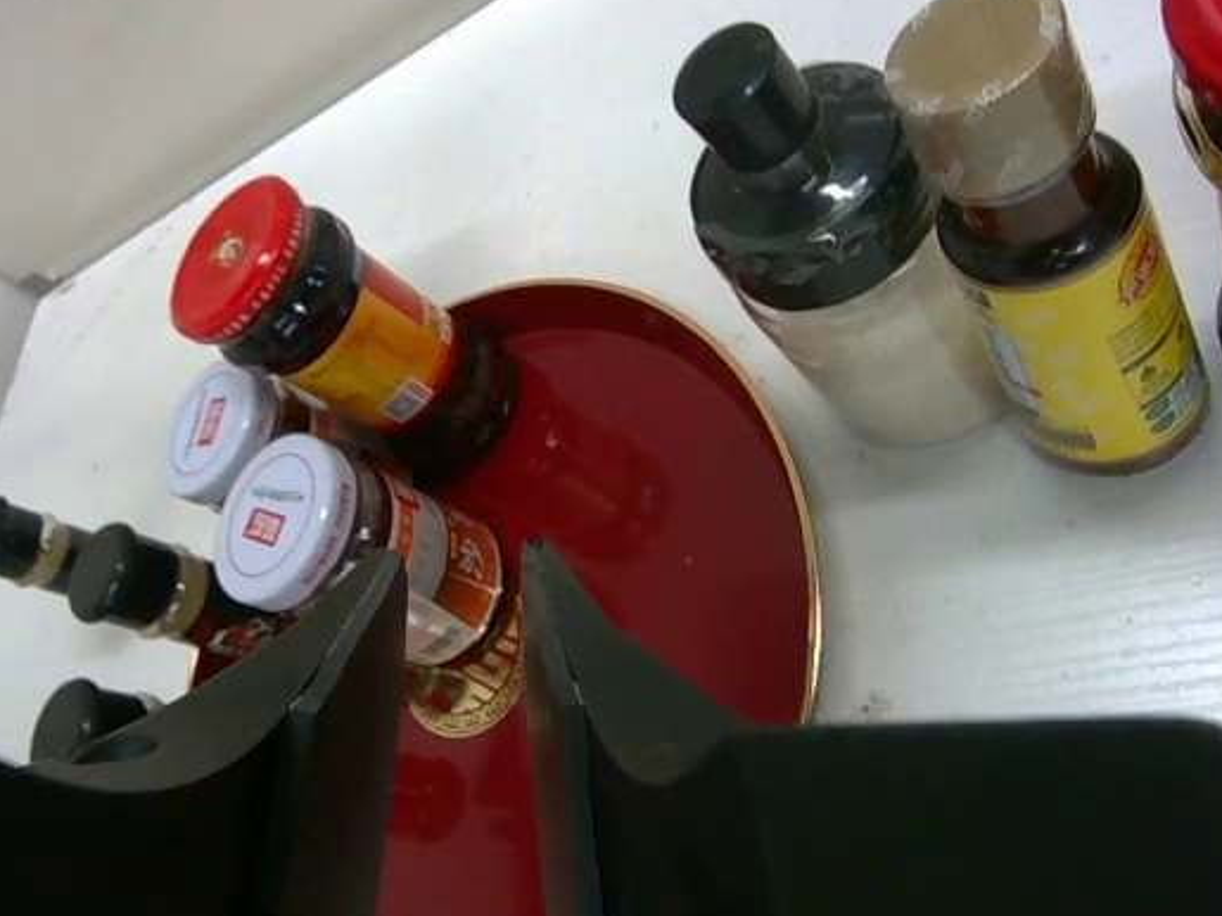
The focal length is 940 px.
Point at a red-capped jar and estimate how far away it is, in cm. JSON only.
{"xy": [276, 283], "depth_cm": 31.1}
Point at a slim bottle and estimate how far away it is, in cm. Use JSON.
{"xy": [1045, 219], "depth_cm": 17.2}
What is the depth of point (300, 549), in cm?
30.1
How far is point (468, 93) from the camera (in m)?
0.53
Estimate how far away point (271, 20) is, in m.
0.63
